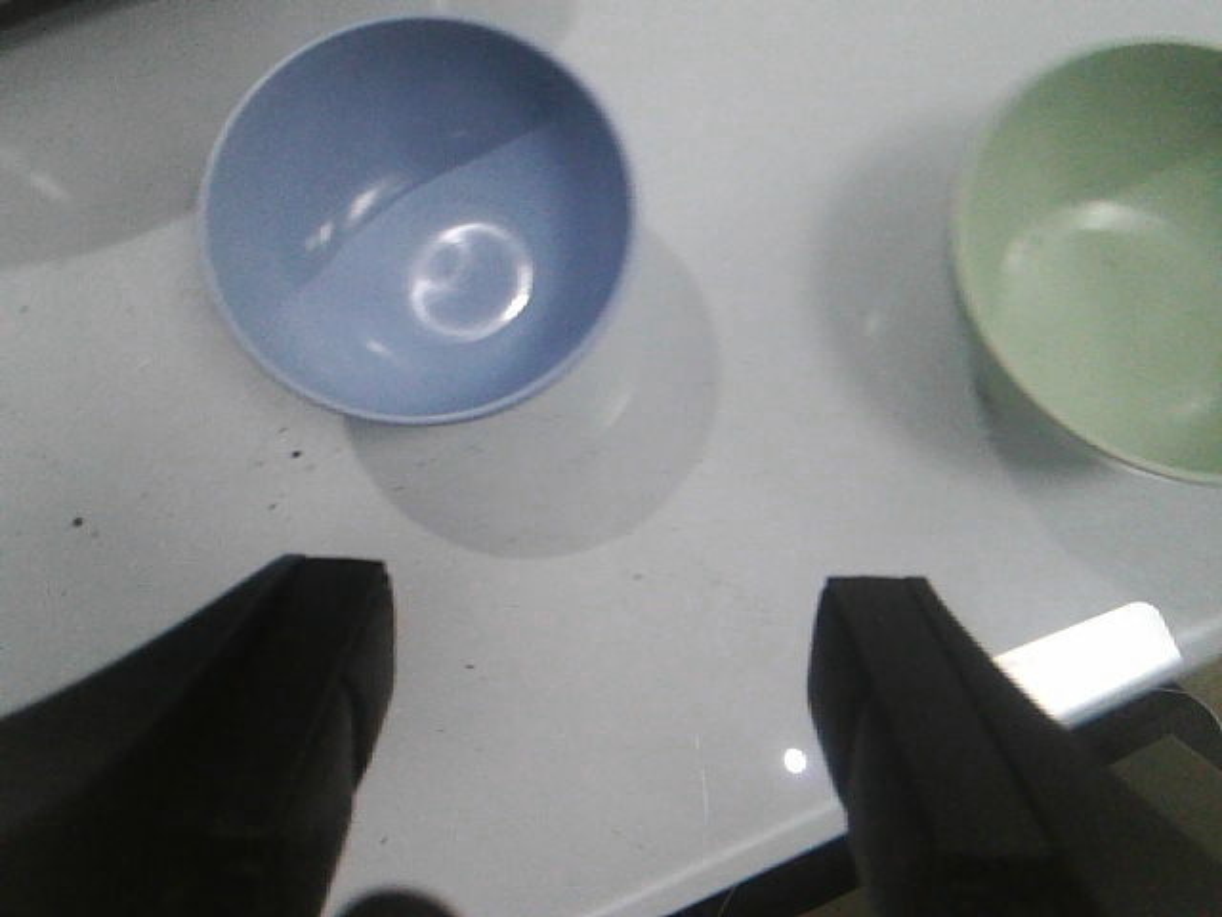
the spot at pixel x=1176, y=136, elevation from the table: 2.8 centimetres
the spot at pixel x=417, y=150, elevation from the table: 1.6 centimetres
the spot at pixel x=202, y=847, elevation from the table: 24.2 centimetres
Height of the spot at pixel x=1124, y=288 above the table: 0.0 centimetres
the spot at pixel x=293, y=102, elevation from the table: 4.8 centimetres
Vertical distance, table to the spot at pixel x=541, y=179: 1.6 centimetres
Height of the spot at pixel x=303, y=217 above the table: 2.4 centimetres
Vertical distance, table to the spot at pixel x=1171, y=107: 3.8 centimetres
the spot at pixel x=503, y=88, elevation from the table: 3.5 centimetres
